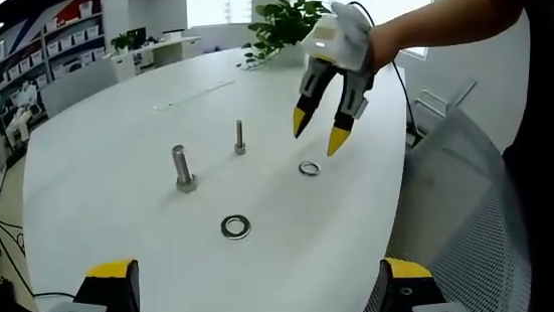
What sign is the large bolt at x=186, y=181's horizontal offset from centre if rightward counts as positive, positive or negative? negative
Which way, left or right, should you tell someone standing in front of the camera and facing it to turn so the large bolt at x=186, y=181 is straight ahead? right
